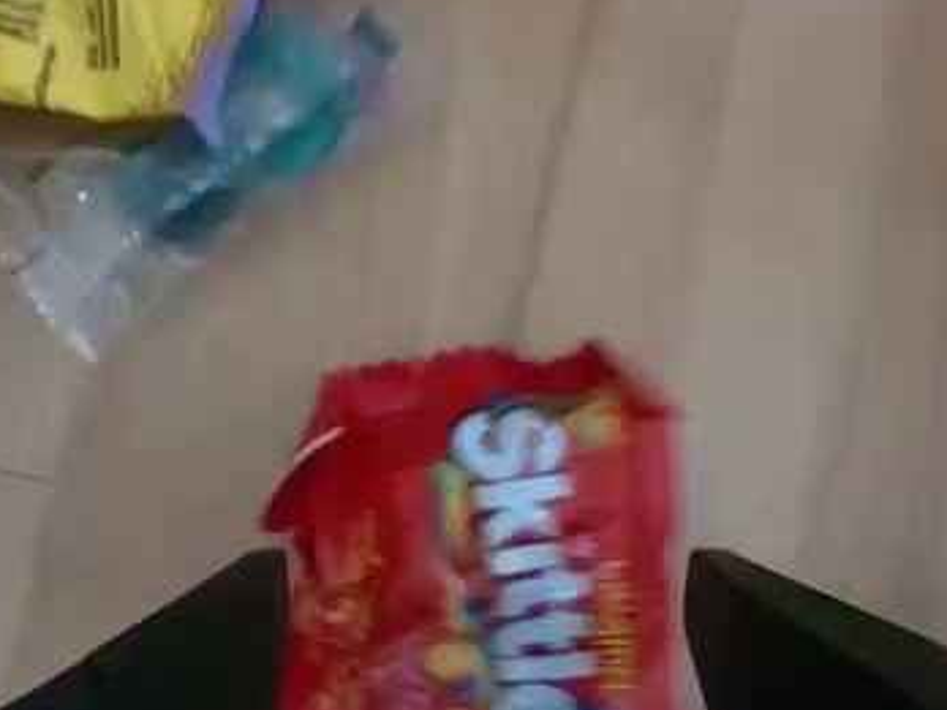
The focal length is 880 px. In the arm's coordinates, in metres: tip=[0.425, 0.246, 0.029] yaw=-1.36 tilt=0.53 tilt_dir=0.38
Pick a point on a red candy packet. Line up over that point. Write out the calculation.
Red candy packet: pixel (480, 648)
Where the gripper would land: (489, 571)
Offset right in the image ≈ -0.001 m
Offset up in the image ≈ -0.011 m
Image right, in the arm's axes = (cos(yaw), sin(yaw)) = (cos(-1.36), sin(-1.36)) = (0.209, -0.978)
Image up, in the arm's axes = (-sin(yaw), cos(yaw)) = (0.978, 0.209)
Move = offset right · image right + offset up · image up = -0.001 · (0.209, -0.978) + (-0.011) · (0.978, 0.209) = (-0.011, -0.001) m
Target = tip + move = (0.425, 0.246) + (-0.011, -0.001) = (0.414, 0.245) m
Length of the move = √((-0.011)² + (-0.001)²) = 0.011 m
Lined up already (within 0.02 m)? 0.011 < 0.02, so yes
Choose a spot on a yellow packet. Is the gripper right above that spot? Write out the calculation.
Yellow packet: pixel (39, 9)
Where the gripper would land: (489, 571)
Offset right in the image ≈ -0.065 m
Offset up in the image ≈ 0.080 m
Image right, in the arm's axes = (cos(yaw), sin(yaw)) = (cos(-1.36), sin(-1.36)) = (0.209, -0.978)
Image up, in the arm's axes = (-sin(yaw), cos(yaw)) = (0.978, 0.209)
Move = offset right · image right + offset up · image up = -0.065 · (0.209, -0.978) + 0.080 · (0.978, 0.209) = (0.065, 0.080) m
Target = tip + move = (0.425, 0.246) + (0.065, 0.080) = (0.490, 0.326) m
Length of the move = √(0.065² + 0.080²) = 0.103 m
Lined up (within 0.02 m)? 0.103 ≥ 0.02, so no
